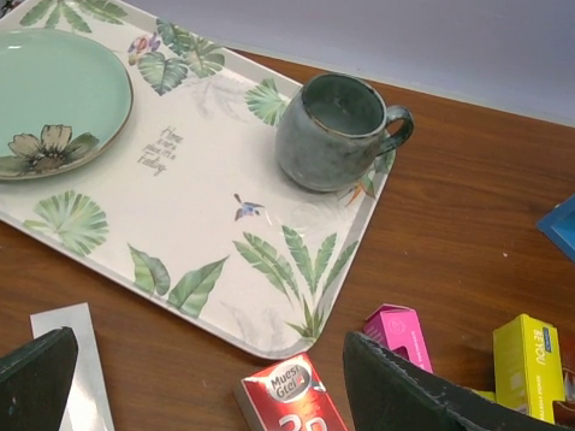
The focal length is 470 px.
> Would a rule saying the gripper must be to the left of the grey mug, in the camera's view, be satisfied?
Yes
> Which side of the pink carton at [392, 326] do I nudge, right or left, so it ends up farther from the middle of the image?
Left
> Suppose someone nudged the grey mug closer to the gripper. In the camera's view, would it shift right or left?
Left
